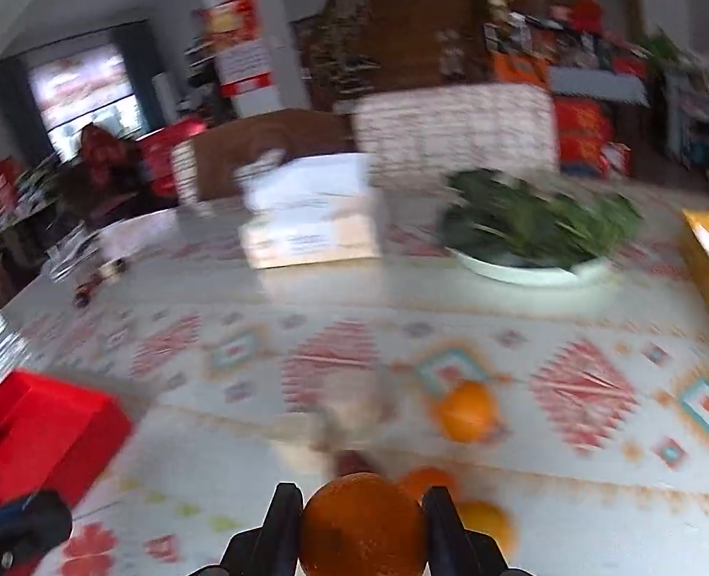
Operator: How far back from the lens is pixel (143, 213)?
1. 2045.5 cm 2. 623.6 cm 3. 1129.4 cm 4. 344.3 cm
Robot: 4
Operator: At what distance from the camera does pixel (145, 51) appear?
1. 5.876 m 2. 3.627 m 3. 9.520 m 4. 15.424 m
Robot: 1
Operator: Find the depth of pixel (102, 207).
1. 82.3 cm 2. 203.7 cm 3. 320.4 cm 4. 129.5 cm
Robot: 3
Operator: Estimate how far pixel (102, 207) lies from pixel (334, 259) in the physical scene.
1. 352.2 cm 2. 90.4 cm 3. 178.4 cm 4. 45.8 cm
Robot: 1
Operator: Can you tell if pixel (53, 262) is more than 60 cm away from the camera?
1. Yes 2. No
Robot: 1
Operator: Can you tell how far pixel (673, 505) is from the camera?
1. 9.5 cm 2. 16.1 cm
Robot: 2
